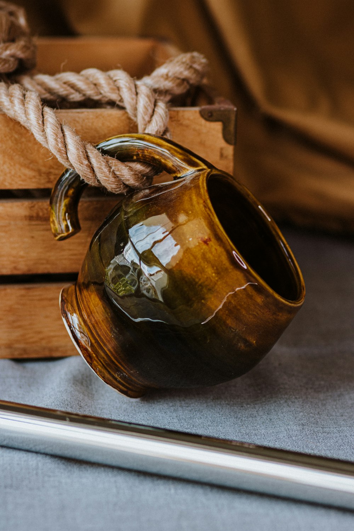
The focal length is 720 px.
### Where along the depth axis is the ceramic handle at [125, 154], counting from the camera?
Roughly 0.344 metres from the viewpoint.

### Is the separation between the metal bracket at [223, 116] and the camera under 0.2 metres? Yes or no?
No

